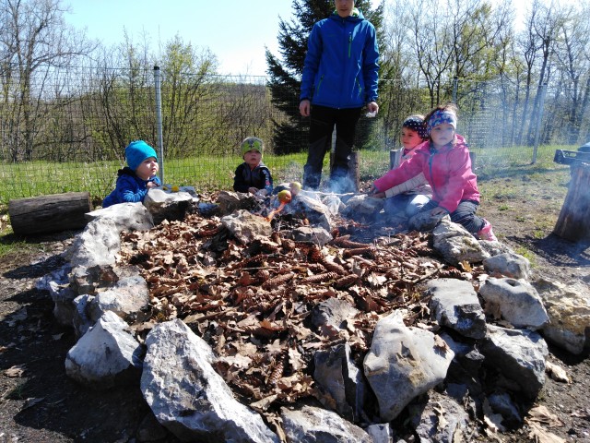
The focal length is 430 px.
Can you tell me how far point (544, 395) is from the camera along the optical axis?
2.53 meters

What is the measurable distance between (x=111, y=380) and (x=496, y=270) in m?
2.74

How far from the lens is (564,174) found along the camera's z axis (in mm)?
9656

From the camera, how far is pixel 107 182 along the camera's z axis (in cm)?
698

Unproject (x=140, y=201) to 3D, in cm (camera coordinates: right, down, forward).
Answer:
(-165, -21, 455)

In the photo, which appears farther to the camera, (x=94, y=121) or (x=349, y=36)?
(x=94, y=121)

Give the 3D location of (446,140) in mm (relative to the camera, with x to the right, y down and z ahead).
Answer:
(1516, -806, 4266)

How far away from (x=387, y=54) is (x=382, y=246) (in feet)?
53.4

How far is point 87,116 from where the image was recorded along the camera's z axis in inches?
280

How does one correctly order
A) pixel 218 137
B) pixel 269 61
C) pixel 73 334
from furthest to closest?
1. pixel 269 61
2. pixel 218 137
3. pixel 73 334

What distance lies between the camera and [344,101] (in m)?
4.96

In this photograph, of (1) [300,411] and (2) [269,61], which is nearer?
(1) [300,411]

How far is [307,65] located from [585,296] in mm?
3656

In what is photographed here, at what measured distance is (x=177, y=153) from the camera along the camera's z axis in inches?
354

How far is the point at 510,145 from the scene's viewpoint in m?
12.2

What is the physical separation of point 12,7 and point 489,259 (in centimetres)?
1798

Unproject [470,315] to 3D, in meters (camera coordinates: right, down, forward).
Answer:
(1.01, 0.54, 2.46)

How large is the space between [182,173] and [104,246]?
447 cm

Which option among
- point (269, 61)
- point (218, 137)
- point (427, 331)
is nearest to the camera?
point (427, 331)

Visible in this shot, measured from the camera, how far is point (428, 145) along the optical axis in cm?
451

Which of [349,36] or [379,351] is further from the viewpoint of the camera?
[349,36]

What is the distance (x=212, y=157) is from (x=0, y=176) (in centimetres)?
355

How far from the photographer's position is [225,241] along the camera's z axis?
11.6 feet
